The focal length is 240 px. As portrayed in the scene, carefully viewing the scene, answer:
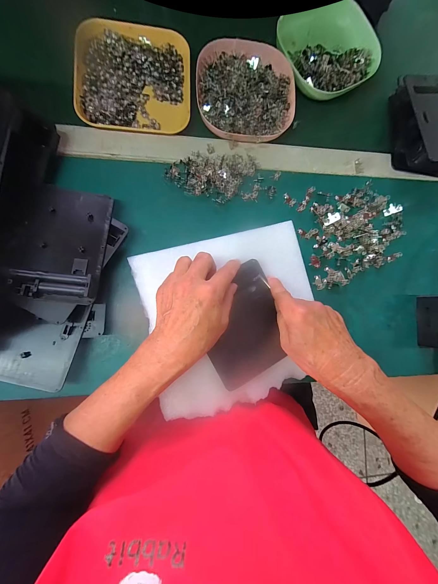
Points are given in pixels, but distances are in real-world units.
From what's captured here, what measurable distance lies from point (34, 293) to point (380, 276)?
1.468 ft

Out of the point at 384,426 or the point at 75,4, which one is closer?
the point at 384,426

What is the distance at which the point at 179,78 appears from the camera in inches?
13.09

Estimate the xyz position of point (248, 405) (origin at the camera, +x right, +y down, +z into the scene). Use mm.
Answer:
(39, 149, 311)

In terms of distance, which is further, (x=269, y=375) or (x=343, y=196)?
(x=343, y=196)

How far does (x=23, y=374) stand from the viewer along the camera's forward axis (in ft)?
0.843

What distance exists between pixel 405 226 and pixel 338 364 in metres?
0.271

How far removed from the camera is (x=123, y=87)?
12.57 inches

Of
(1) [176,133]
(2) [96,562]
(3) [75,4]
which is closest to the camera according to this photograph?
(2) [96,562]

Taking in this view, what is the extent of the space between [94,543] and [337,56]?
2.023 feet

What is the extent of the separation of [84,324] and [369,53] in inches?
21.91

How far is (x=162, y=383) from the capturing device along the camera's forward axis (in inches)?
9.19

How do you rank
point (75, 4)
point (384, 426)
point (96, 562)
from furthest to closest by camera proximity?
1. point (75, 4)
2. point (384, 426)
3. point (96, 562)

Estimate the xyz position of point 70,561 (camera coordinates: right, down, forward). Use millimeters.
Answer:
(-99, 180, 158)

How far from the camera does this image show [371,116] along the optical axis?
15.11 inches

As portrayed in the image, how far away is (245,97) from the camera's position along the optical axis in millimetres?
319

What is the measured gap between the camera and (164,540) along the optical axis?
0.170 metres

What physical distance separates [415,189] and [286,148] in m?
0.214

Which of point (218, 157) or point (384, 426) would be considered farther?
point (218, 157)

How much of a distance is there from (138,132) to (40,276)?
0.225 meters

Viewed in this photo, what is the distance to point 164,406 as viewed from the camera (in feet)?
0.967

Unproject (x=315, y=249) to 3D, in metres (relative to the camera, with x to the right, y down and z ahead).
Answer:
(0.141, -0.061, 0.344)

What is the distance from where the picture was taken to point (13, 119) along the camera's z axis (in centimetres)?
24.1
